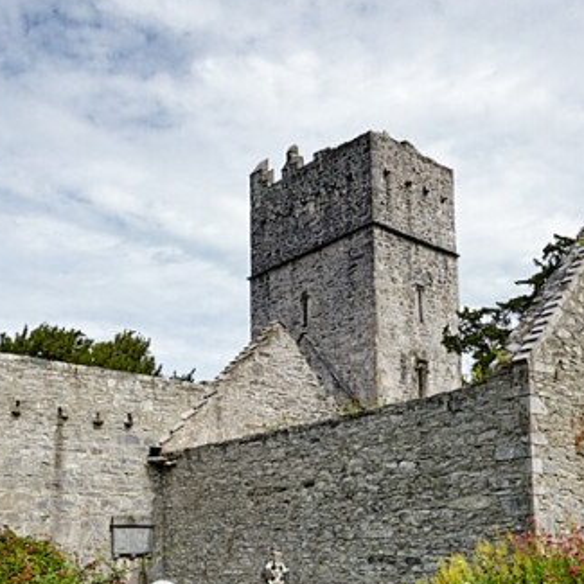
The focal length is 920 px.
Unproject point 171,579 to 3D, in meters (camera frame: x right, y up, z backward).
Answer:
(-2.49, -5.94, -18.54)

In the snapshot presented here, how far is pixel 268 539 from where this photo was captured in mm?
16183

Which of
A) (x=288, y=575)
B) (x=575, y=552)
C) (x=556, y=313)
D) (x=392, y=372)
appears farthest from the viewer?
(x=392, y=372)

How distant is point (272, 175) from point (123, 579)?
2837 cm

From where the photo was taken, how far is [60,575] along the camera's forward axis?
26.3 feet

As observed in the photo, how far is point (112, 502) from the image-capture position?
60.6 feet

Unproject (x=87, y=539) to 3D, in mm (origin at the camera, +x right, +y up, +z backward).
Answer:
(-4081, -4936, -17960)

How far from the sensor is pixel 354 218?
3225 centimetres

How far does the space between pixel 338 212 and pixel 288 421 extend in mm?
13232

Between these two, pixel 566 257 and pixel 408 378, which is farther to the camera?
pixel 408 378

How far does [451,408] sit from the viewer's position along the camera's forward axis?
13.3 metres

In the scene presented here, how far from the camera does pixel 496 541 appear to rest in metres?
12.2

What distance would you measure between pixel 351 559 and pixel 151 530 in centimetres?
599

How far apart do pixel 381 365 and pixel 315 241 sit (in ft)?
18.2

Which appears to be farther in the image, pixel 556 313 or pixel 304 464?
pixel 304 464

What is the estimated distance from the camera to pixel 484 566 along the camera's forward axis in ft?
28.2

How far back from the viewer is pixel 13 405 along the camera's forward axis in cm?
1763

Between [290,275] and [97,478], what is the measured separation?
16.9 m

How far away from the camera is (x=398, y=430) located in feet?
46.2

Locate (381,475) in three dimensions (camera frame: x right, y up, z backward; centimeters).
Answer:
(142, -288, -1419)

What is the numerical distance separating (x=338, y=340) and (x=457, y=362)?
17.2ft

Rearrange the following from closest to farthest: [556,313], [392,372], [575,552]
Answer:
[575,552] < [556,313] < [392,372]
